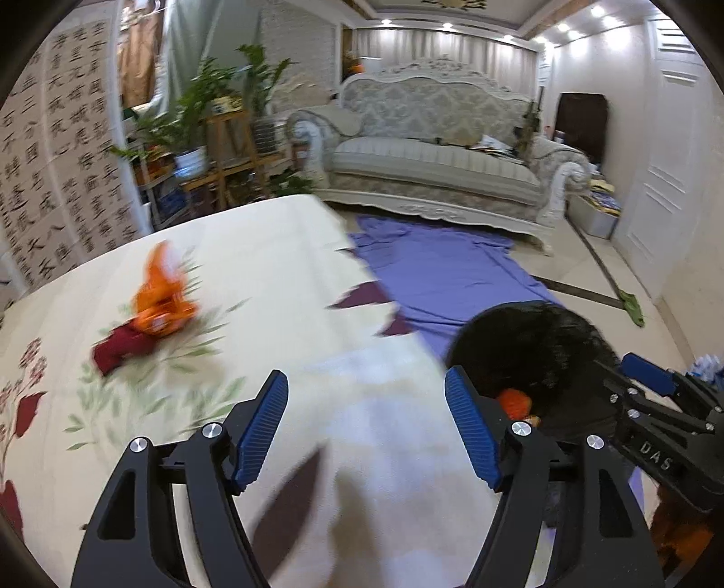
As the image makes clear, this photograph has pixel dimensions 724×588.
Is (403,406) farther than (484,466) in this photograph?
Yes

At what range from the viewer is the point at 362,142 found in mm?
1456

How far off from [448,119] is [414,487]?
2195 millimetres

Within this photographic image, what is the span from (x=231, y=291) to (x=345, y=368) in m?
0.131

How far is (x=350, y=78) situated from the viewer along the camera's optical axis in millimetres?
1742

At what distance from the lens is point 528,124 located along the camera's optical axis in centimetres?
140.6

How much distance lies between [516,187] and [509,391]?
53.68 inches

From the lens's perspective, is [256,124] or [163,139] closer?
[163,139]

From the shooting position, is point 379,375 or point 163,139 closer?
point 379,375

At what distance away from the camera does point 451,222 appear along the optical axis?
65.03 inches

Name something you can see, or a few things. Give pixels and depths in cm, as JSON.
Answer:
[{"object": "bench", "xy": [272, 281], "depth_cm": 23.6}]

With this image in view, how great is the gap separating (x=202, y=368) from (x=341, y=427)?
106mm

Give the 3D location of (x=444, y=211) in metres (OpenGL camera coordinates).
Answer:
(0.463, 0.547, -1.531)

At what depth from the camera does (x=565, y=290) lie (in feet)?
4.077

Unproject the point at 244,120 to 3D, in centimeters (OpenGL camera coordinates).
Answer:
(-58.5, 88.4, -102.7)

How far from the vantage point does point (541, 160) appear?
1.247 metres

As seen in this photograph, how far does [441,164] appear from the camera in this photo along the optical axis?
1.345 m

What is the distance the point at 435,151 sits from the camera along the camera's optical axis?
1.362m
